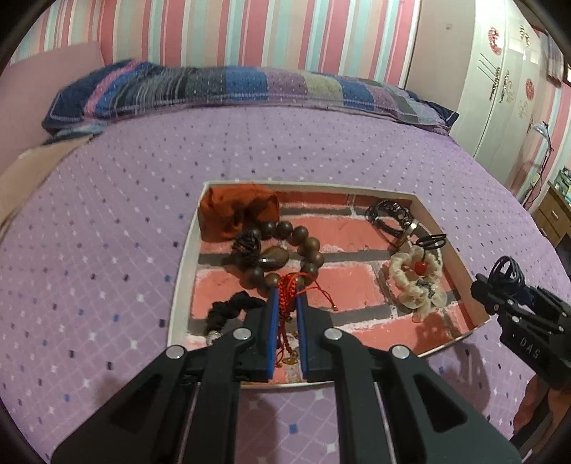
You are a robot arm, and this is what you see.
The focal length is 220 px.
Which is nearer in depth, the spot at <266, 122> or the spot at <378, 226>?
The spot at <378, 226>
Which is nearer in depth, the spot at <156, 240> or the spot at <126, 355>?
The spot at <126, 355>
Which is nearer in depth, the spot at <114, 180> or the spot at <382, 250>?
The spot at <382, 250>
